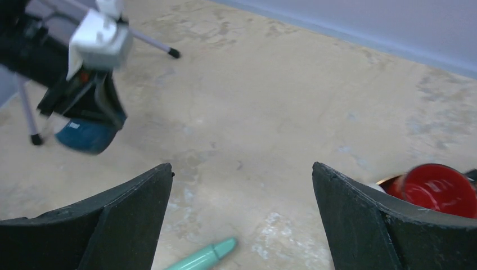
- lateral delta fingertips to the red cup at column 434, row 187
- right by 0.286 m
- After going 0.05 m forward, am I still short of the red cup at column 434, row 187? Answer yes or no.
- yes
